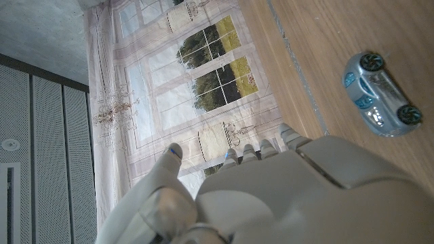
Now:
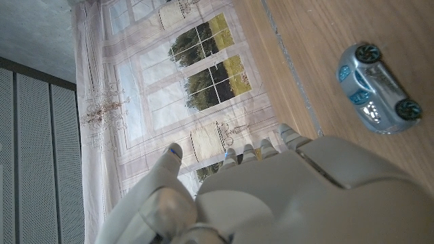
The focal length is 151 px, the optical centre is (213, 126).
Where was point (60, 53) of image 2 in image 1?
[72, 55]
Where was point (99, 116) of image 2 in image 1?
[110, 116]
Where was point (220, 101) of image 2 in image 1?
[227, 102]
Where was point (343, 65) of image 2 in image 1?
[348, 72]
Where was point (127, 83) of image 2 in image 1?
[136, 84]
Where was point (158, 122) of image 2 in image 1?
[166, 122]
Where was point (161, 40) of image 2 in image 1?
[169, 42]
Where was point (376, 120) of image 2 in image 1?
[380, 124]
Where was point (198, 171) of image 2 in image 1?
[205, 170]
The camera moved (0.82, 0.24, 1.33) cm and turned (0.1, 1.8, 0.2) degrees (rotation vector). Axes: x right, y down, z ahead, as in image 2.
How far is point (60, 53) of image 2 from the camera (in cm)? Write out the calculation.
In image 1: (72, 55)
Lens distortion: small, but non-square pixels can throw off triangulation
Estimated depth ≈ 118.2 cm
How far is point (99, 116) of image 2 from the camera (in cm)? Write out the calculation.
In image 1: (110, 116)
Lens distortion: small
Corrected for the turn = (110, 116) rotated by (-0.1, -1.8, -0.2) degrees = (103, 116)
Disparity in x = 103 - 99 = 4 px, too small to triangulate
Estimated depth ≈ 71.5 cm
